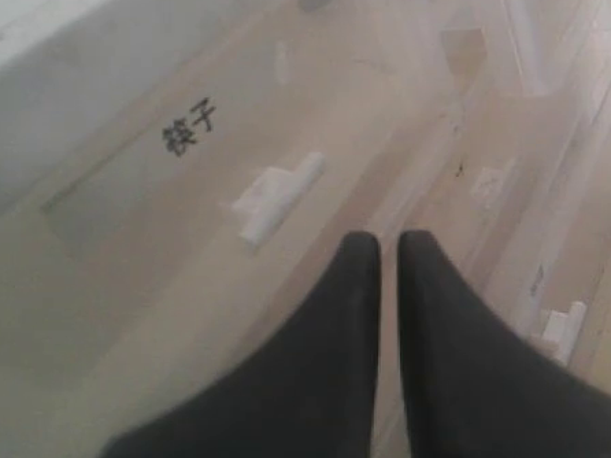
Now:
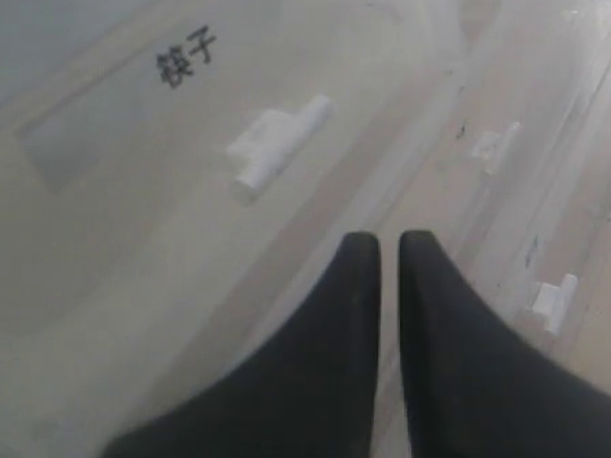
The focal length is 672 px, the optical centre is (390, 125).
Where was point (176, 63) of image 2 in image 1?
[180, 134]
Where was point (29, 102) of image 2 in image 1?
[53, 181]
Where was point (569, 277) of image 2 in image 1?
[577, 304]
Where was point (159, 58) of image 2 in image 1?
[164, 131]
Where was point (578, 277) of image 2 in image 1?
[587, 303]
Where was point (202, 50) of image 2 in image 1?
[203, 120]
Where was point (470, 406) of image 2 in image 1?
on the gripper
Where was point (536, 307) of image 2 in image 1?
[546, 335]
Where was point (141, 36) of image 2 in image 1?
[148, 114]
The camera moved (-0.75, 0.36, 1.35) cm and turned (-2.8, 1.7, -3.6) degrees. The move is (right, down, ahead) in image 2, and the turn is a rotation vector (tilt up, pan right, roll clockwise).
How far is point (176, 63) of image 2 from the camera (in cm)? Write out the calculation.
Match in image 1: (180, 134)
Lens distortion: small
Without the rotation = (180, 134) rotated by (2.8, -1.7, 3.6) degrees = (159, 87)
Disparity in y = 87 - 63 = 24 px
Pixels from centre = 87 - 125 = -38 px
Depth = (focal length · move down - pixels from centre · move ahead) / disparity = (672 · 0.36 - (-38) · 1.35) / 24 = (241.92 - (-51.3)) / 24 = 293.22 / 24 = 12.2 cm
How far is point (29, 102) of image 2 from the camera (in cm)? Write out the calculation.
Match in image 1: (53, 181)
Lens distortion: small
Without the rotation = (53, 181) rotated by (2.8, -1.7, 3.6) degrees = (27, 127)
Disparity in y = 127 - 102 = 25 px
Pixels from centre = 127 - 125 = 2 px
Depth = (focal length · move down - pixels from centre · move ahead) / disparity = (672 · 0.36 - 2 · 1.35) / 25 = (241.92 - 2.7) / 25 = 239.22 / 25 = 9.6 cm
